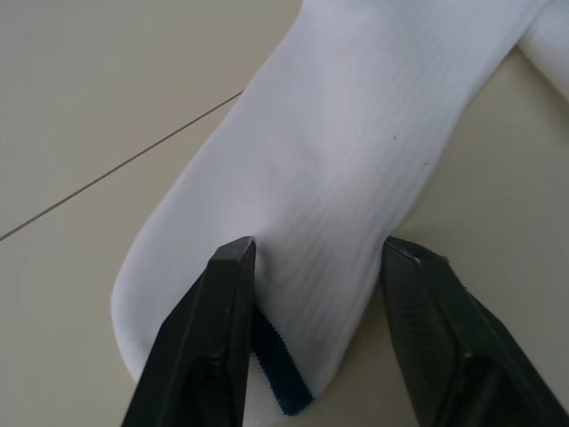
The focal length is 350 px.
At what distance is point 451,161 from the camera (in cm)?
10.3

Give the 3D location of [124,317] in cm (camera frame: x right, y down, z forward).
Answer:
(-5.0, 3.2, 10.7)

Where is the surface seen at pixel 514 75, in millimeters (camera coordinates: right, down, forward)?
(73, -44, 112)

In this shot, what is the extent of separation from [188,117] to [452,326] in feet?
0.421

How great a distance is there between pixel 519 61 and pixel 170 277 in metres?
0.130

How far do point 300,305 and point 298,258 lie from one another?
12 millimetres

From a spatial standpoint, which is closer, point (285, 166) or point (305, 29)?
point (285, 166)

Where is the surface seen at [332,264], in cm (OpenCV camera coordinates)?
(1.2, 1.3, 8.9)

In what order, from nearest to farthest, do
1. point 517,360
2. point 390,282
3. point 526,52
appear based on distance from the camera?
point 517,360 → point 390,282 → point 526,52

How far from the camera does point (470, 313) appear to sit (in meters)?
0.063

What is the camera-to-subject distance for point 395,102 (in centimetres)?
11.2

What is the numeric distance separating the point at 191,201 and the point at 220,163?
0.058 feet

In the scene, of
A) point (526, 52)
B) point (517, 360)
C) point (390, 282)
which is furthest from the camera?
point (526, 52)

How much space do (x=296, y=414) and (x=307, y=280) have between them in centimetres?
3.1

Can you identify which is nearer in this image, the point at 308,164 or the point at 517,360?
the point at 517,360

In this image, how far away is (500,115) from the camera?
10.7cm

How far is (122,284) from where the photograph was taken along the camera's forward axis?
0.371 ft

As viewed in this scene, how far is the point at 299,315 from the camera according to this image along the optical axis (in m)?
0.086

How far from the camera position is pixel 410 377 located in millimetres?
73

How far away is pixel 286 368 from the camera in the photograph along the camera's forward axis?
82mm

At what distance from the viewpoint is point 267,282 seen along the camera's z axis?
0.091 metres

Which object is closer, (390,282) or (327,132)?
(390,282)

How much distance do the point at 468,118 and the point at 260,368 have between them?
94mm
